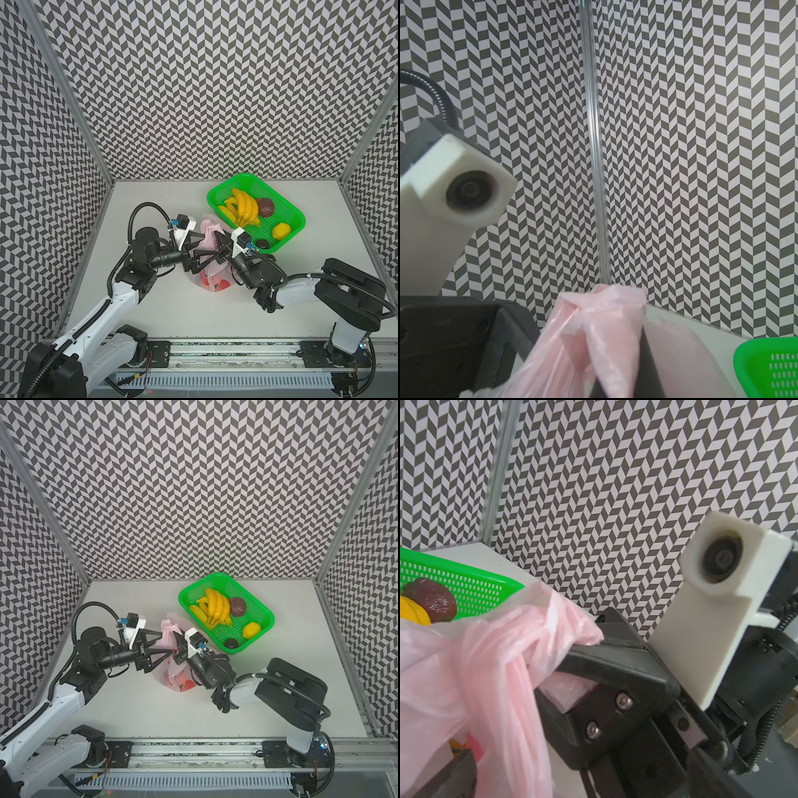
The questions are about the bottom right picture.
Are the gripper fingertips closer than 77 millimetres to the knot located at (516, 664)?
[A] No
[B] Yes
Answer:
B
